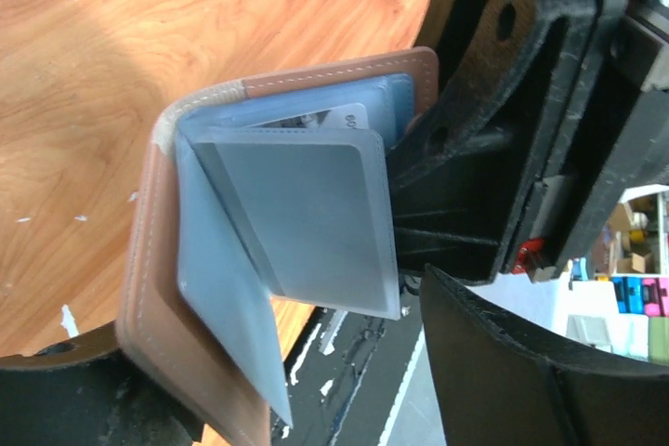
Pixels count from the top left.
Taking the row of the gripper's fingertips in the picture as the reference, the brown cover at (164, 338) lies below it.
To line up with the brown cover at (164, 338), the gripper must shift left.
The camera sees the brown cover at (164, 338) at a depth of 8.3 centimetres.
